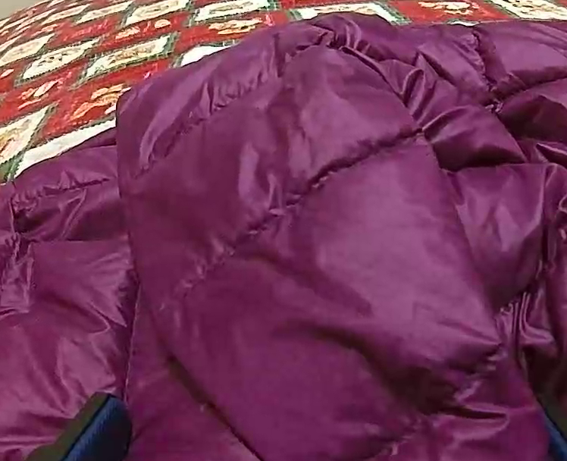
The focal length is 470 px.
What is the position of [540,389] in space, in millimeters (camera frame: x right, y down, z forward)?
(60, 37, 93)

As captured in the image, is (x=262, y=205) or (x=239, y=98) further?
(x=239, y=98)

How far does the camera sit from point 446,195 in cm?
10.0

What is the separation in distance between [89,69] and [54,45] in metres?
0.187

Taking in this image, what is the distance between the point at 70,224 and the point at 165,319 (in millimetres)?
80

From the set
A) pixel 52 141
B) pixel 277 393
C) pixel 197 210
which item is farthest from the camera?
pixel 52 141

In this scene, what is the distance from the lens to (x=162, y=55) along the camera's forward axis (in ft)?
1.141

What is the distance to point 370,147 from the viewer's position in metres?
0.104

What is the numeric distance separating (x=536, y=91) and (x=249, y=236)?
0.119 metres

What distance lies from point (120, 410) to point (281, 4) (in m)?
0.421

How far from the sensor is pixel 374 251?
92 millimetres

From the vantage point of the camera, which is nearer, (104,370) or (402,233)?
(402,233)

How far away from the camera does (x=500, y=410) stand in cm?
7.7

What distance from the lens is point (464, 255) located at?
0.299ft

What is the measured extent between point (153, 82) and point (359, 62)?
7.7cm

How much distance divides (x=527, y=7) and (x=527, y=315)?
0.397 metres

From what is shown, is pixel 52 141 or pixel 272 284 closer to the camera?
pixel 272 284

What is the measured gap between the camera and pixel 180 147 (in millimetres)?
128

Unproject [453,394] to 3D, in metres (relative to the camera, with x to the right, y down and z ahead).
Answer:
(0.032, 0.031, 0.079)

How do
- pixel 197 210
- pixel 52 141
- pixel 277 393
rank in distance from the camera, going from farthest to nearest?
pixel 52 141
pixel 197 210
pixel 277 393

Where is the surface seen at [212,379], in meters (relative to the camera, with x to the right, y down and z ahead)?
(-0.016, 0.033, 0.100)

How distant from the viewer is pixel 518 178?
11.7cm

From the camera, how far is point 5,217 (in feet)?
0.571
